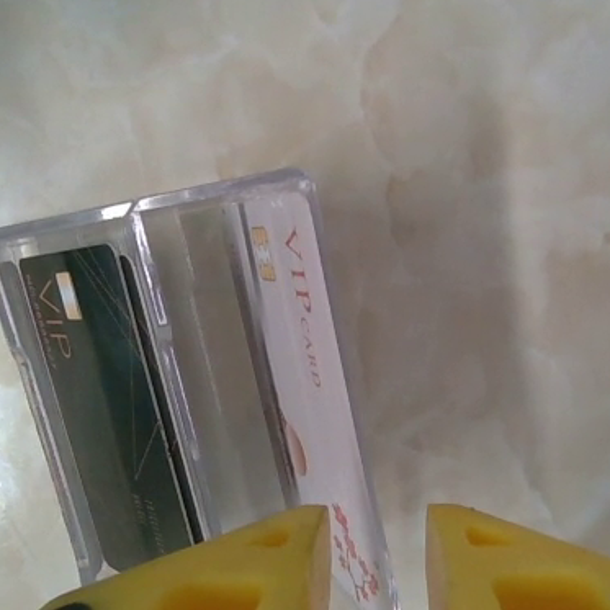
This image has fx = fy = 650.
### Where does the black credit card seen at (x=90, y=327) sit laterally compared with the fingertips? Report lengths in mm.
Left: 60 millimeters.

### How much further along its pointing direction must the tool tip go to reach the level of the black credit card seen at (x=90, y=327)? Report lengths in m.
About 0.050 meters.

